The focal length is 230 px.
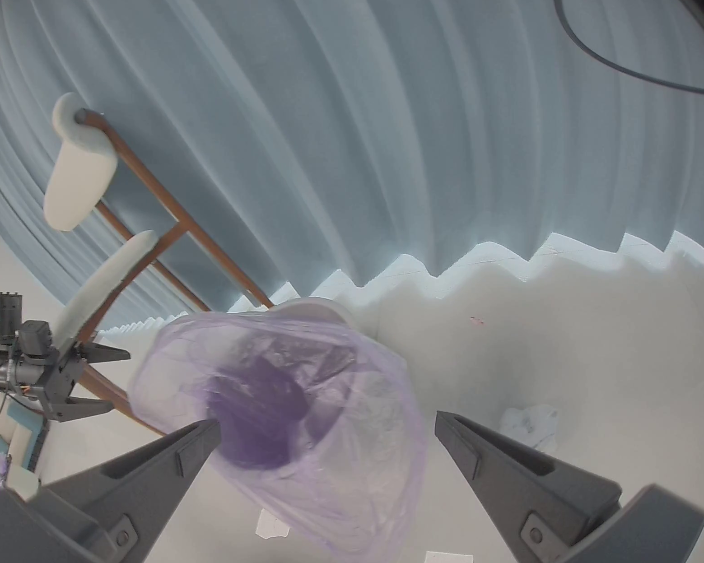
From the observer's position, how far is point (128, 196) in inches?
19.40

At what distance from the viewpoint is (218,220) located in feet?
1.973

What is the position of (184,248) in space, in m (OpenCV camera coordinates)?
(-0.554, -0.121, 0.666)

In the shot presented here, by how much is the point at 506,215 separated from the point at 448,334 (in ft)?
0.958

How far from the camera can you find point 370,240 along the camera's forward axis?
1.830 ft

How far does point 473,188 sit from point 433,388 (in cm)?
41.9

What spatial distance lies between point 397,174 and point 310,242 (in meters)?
0.293

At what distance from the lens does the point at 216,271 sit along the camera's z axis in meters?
0.761

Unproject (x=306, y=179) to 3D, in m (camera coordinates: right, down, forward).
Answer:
(-0.082, -0.191, 0.417)

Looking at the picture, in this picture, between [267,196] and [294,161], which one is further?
[267,196]

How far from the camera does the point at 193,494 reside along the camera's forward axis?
34.1 cm

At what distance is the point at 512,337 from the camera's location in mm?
405

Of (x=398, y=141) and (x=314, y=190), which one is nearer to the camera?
(x=398, y=141)

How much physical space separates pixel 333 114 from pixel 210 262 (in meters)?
0.626

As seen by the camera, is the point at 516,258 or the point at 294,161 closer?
the point at 294,161

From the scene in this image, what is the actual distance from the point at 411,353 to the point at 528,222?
0.367 m

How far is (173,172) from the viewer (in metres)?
0.477

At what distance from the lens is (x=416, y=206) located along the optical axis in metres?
0.446

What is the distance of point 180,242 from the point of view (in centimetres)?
64.8

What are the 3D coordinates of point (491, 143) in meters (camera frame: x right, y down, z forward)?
(0.270, -0.267, 0.386)

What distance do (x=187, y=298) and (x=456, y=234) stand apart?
3.070ft
